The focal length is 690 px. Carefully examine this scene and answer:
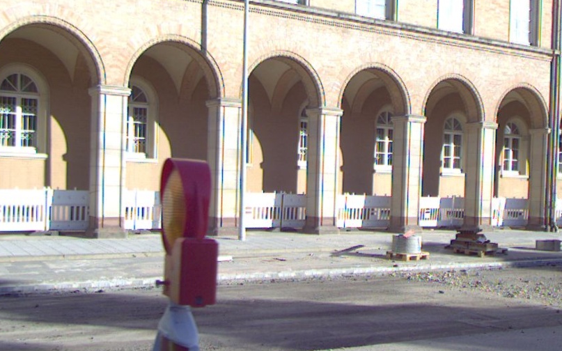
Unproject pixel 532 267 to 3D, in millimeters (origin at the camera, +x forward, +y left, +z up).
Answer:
(15087, -5536, -1950)

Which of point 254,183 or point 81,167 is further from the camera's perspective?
point 254,183

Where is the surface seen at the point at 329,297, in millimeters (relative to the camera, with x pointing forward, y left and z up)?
(10393, -730, -1793)

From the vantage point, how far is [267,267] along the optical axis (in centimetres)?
1298

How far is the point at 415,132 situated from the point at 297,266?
8.82 m

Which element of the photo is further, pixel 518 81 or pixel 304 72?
pixel 518 81

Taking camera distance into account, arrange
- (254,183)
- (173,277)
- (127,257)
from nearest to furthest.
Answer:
(173,277) → (127,257) → (254,183)

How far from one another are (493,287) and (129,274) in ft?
20.6

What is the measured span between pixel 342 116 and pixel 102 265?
12.8 metres

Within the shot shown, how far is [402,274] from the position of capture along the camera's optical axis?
13582mm

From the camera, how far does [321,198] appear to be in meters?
19.0

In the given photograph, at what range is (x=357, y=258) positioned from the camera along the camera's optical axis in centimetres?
1427

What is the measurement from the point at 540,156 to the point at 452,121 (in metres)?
4.26

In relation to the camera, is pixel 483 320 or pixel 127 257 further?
pixel 127 257

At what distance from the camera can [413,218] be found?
2075 cm

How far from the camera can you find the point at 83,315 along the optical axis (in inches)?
340

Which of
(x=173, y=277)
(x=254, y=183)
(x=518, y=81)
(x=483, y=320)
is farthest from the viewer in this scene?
(x=518, y=81)

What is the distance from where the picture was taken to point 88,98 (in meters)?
18.9

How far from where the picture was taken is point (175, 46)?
19137 mm

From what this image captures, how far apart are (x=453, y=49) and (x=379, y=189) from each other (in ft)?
15.8

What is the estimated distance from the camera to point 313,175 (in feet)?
62.5

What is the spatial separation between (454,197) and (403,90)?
4.47m

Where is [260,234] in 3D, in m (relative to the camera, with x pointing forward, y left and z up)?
(16.97, 0.53, -1.41)
